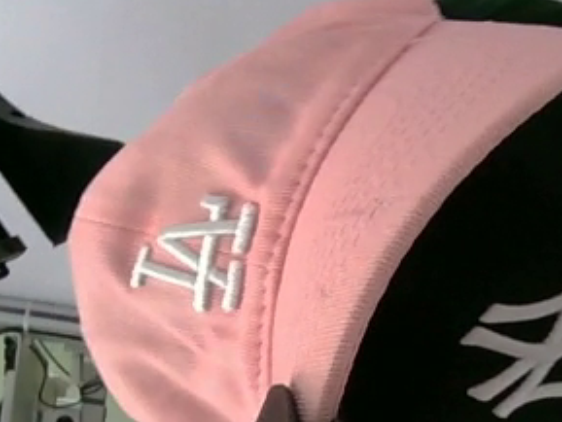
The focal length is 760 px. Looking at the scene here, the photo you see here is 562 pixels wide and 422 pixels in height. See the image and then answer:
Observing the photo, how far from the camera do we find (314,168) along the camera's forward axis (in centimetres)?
14.4

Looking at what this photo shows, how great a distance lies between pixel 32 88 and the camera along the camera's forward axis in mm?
658

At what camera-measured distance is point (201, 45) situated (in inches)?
24.24

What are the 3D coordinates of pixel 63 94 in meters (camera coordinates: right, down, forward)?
(-0.181, -0.095, 0.659)

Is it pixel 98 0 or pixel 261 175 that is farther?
pixel 98 0

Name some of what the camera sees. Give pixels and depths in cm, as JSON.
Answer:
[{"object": "pink cap", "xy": [304, 185], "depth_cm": 14.4}]

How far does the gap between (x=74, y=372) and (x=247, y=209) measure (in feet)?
2.874

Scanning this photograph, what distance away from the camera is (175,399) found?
0.162 meters

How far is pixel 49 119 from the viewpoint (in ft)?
2.226

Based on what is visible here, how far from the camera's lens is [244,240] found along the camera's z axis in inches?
5.92

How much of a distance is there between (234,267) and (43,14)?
513 mm

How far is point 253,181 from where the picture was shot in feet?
0.500

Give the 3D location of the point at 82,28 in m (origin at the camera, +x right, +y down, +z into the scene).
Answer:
(-0.152, -0.139, 0.614)

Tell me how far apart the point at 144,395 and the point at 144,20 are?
0.482 metres

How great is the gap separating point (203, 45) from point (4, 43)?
6.18 inches

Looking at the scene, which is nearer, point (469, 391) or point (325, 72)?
point (325, 72)

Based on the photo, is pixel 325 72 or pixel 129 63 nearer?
pixel 325 72

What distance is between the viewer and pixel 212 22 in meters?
0.602
